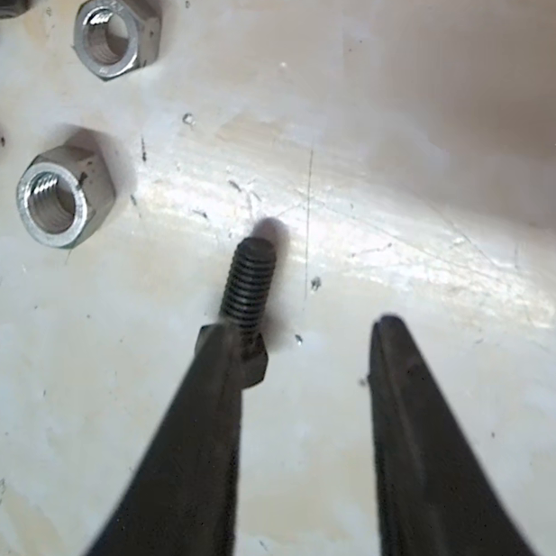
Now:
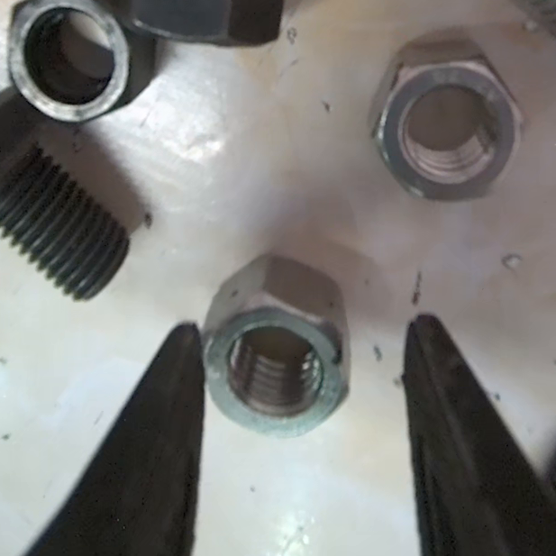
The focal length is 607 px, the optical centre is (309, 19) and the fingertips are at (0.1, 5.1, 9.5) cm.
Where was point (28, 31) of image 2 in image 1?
out of view
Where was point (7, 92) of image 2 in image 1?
out of view
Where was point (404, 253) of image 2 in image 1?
[131, 128]
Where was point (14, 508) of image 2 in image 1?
out of view
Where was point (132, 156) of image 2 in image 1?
out of view
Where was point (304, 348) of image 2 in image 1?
[67, 187]
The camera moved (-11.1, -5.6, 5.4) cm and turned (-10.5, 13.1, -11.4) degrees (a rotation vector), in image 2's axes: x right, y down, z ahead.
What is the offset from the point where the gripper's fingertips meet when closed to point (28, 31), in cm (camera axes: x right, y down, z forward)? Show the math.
Match in image 1: out of view, so can't triangulate
Depth ≈ 9.5 cm
Right of the camera = (x - centre x) * depth / focal length = (28 - 309) * 9.5 / 607 = -4.4 cm
Down from the camera = (y - centre y) * depth / focal length = (31 - 19) * 9.5 / 607 = 0.2 cm
From the fingertips = (right, down, depth) - fingertips = (-4.4, 0.2, 9.5) - (0.1, 5.1, 9.5) = (-4.5, -4.9, 0.0) cm
Would closing now pinch that exact spot? no
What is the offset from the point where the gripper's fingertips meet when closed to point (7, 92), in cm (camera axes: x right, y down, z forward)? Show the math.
Match in image 1: out of view, so can't triangulate
Depth ≈ 9.8 cm
Right of the camera = (x - centre x) * depth / focal length = (7 - 309) * 9.8 / 607 = -4.9 cm
Down from the camera = (y - centre y) * depth / focal length = (92 - 19) * 9.8 / 607 = 1.2 cm
From the fingertips = (right, down, depth) - fingertips = (-4.9, 1.2, 9.8) - (0.1, 5.1, 9.5) = (-5.0, -3.9, 0.3) cm
Would closing now pinch that exact spot? no
